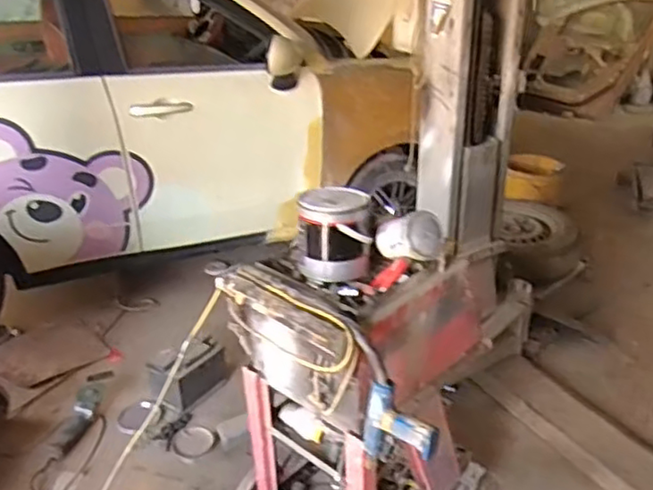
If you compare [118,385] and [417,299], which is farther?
[118,385]

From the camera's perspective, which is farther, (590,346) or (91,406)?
(590,346)

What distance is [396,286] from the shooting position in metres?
1.359

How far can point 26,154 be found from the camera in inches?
96.21

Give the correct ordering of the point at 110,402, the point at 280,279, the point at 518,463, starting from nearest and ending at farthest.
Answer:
the point at 280,279, the point at 518,463, the point at 110,402

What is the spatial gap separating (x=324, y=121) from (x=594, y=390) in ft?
5.014

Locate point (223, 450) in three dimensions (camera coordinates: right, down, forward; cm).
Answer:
(-31.7, 63.3, 202.5)

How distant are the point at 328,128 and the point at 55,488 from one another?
171.1 centimetres

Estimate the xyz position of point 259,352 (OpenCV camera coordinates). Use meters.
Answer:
(-0.160, 0.258, 1.566)

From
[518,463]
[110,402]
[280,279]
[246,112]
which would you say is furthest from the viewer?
[246,112]

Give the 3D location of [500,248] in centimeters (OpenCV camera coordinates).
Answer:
(65.4, 1.3, 244.3)

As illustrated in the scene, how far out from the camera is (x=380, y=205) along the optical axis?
2.975 m

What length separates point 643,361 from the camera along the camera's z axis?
8.184 feet

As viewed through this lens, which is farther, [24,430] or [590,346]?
[590,346]

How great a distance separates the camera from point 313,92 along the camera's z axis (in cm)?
275.3

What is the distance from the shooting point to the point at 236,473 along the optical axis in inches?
77.35

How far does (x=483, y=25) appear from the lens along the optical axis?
2.082 meters

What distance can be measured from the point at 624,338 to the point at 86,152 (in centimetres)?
225.3

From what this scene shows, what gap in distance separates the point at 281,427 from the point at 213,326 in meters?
0.718

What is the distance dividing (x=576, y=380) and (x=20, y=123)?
2.234m

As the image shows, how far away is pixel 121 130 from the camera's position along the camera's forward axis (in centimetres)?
251.5

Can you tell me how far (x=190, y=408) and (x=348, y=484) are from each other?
1.006 meters

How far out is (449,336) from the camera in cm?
150.7
